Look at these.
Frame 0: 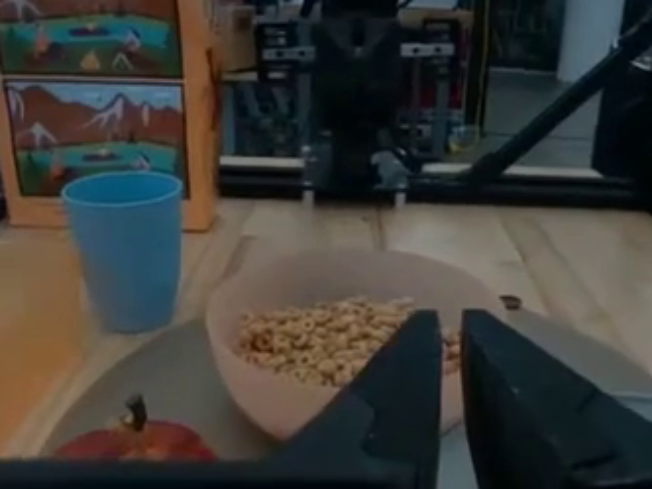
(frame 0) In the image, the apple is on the left.
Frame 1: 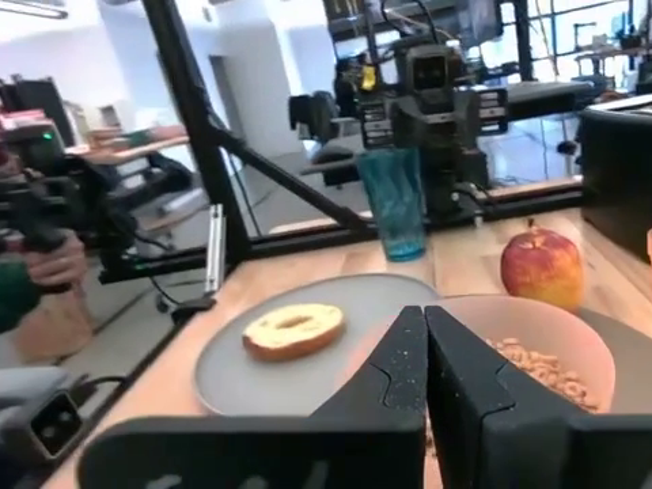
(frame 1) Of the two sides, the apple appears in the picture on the right.
